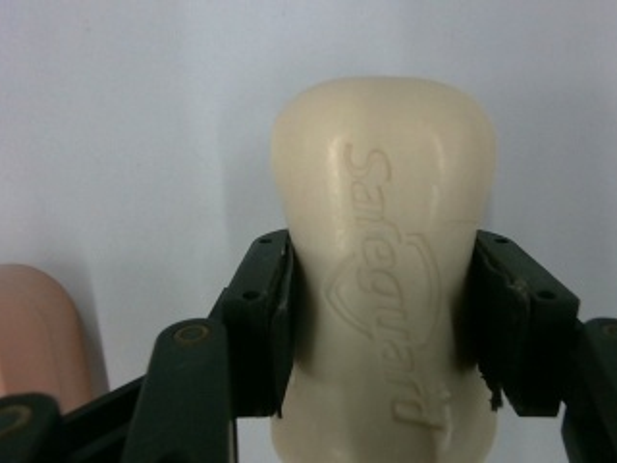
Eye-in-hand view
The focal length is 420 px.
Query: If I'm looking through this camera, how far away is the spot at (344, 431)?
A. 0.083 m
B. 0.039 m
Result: A. 0.083 m
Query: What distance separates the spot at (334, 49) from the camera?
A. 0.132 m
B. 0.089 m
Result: A. 0.132 m
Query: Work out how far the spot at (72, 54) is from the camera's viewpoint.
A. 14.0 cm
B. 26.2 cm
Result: A. 14.0 cm
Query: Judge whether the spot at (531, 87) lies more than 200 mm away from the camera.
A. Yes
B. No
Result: B. No
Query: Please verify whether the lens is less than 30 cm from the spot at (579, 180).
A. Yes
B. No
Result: A. Yes
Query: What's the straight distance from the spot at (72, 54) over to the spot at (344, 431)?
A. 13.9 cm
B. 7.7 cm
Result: A. 13.9 cm
